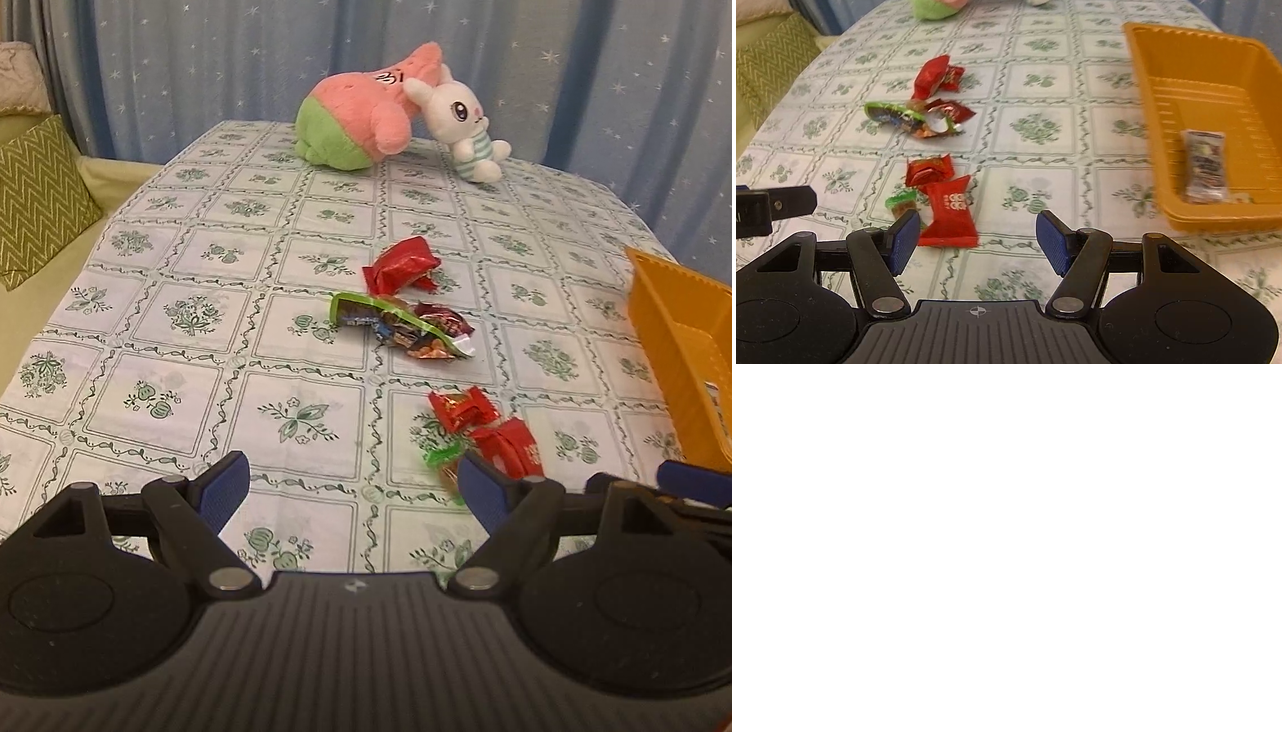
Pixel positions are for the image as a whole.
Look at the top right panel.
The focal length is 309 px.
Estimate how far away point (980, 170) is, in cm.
28.8
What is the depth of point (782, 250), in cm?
7.3
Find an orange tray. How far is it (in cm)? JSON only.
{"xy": [1197, 216], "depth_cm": 14.3}
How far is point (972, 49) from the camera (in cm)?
45.4
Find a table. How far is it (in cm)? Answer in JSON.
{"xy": [1061, 146], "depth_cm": 29.0}
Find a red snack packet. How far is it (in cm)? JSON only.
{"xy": [952, 212], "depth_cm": 23.7}
